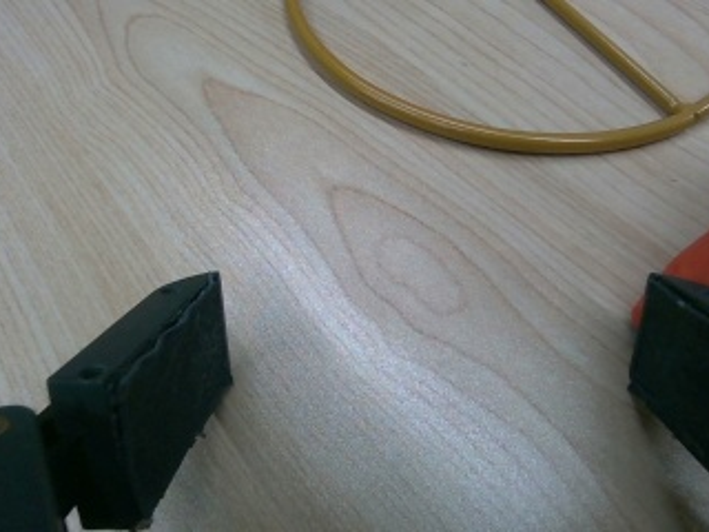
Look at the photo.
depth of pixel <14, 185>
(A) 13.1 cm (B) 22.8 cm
A
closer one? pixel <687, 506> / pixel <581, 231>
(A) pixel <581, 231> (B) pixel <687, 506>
B
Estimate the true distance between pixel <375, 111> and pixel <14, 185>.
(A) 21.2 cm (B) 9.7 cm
B
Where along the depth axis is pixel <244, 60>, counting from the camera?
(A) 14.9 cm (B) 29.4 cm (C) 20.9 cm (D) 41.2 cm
A
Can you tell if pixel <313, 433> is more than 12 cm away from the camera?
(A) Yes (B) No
B
